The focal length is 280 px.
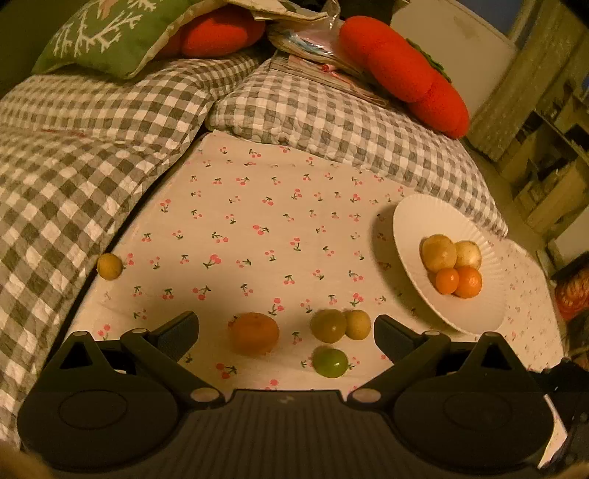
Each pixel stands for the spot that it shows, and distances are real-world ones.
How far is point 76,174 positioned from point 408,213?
394 mm

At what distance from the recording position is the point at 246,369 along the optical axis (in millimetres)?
216

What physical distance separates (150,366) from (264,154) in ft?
1.162

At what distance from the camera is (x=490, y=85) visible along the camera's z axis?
4.970 feet

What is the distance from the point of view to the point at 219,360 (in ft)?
0.704

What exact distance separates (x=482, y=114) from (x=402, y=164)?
217.3 cm

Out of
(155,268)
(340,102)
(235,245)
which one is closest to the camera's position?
(155,268)

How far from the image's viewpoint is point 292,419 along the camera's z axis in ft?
0.176

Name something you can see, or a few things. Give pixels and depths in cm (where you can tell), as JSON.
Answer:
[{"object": "white paper plate", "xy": [412, 265]}, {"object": "green pillow", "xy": [110, 32]}, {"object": "cherry-print cloth", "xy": [257, 228], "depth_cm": 30.5}, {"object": "green fruit", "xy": [330, 363], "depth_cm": 21.6}, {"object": "small yellow fruit", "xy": [109, 266], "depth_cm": 21.3}]

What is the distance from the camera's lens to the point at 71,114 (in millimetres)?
288

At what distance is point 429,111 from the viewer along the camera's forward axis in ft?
1.407

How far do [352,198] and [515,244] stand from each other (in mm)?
444

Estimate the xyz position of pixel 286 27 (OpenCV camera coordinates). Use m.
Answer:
(0.000, -0.501, 0.462)

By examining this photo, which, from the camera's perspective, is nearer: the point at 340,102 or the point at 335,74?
the point at 340,102

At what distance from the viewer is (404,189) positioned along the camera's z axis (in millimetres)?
410

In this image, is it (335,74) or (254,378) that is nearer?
(254,378)

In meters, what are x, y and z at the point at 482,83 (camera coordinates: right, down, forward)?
(1.663, -1.428, 1.534)

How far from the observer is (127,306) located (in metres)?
0.217
